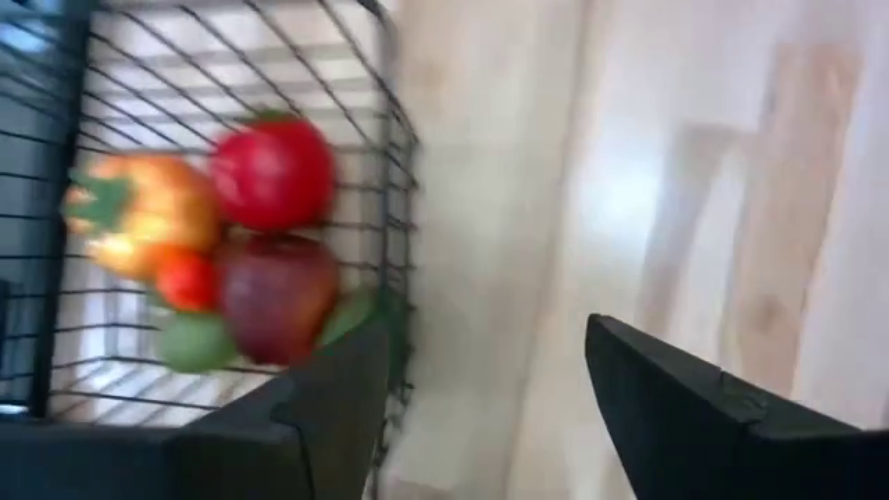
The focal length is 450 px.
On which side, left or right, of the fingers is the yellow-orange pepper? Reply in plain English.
From the hand's current position, the yellow-orange pepper is to the left.
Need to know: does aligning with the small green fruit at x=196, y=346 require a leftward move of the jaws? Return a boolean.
true
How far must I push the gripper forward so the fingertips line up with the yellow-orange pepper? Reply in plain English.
Moving straight along its axis, the tool tip reaches the level of the yellow-orange pepper after 6 inches.
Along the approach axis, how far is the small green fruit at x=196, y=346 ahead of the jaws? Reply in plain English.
To be level with the small green fruit at x=196, y=346, the gripper must still advance 5 inches.
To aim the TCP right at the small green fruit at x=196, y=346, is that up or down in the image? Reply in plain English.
From the wrist cam's viewpoint, getting the tool on the small green fruit at x=196, y=346 means going down.
